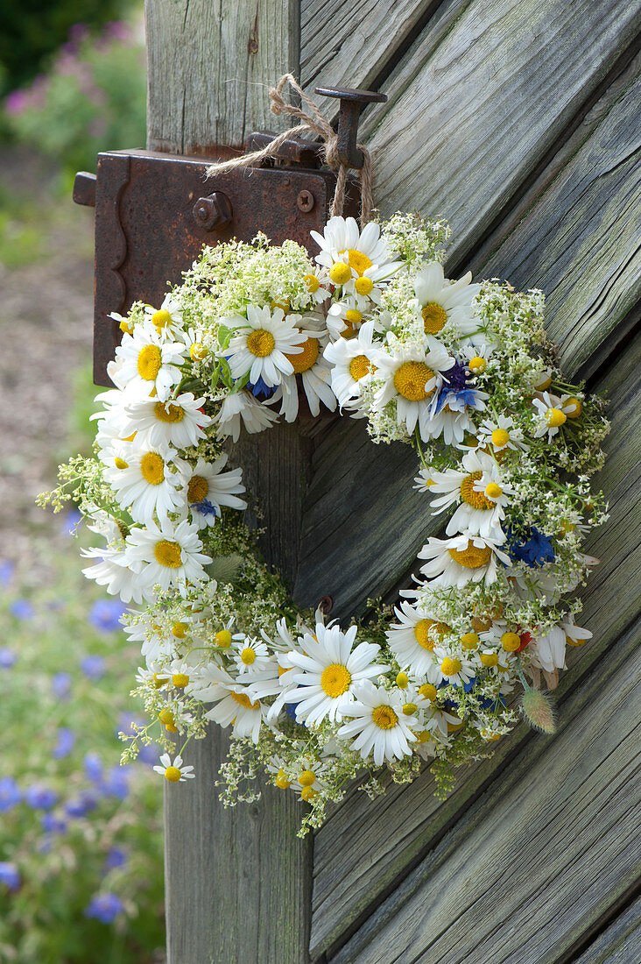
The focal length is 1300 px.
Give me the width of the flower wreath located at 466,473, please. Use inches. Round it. 11
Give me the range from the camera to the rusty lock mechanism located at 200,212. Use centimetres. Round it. 67
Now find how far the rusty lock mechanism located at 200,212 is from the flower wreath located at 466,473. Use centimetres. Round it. 20
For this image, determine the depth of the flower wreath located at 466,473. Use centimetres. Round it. 59
